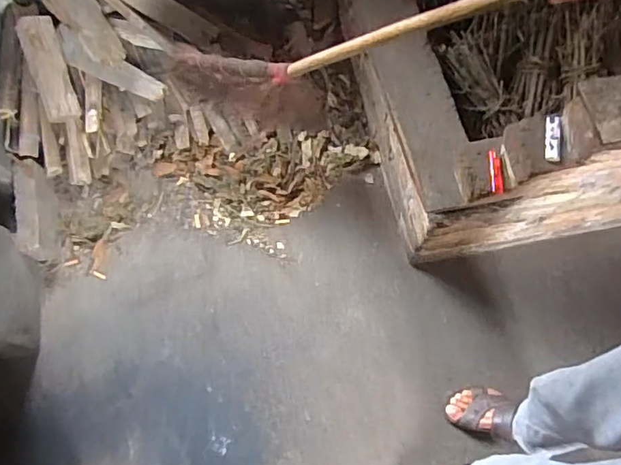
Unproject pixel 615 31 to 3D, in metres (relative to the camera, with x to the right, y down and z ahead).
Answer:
(0.724, -0.478, 1.258)

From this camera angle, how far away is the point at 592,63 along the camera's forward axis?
1214mm

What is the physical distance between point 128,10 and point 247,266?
718 mm

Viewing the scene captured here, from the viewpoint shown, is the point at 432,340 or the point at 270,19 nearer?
the point at 432,340

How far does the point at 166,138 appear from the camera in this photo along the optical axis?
4.721 feet

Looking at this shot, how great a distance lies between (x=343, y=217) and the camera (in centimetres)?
138.4

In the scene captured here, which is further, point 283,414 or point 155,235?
point 155,235

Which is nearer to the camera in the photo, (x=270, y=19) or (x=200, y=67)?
(x=200, y=67)

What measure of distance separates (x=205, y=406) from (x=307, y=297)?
354mm

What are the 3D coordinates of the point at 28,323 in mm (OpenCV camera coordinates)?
(-668, 215, 1254)

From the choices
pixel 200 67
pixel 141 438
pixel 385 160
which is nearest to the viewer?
pixel 200 67

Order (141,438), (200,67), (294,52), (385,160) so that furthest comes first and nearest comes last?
1. (294,52)
2. (385,160)
3. (141,438)
4. (200,67)

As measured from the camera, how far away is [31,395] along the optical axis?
126.1 centimetres

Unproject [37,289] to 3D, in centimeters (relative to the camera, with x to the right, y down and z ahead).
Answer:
(-67.3, 13.9, 130.0)

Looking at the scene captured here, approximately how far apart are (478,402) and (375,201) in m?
0.548

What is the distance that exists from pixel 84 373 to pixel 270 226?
57.3 cm

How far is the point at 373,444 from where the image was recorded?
1236 millimetres

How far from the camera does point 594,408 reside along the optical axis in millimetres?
720

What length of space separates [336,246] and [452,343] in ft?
1.232

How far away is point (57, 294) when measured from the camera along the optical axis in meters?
1.331

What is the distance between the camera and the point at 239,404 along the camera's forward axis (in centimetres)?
126.2

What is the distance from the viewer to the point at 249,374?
127.9 centimetres

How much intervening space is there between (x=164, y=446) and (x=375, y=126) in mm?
939
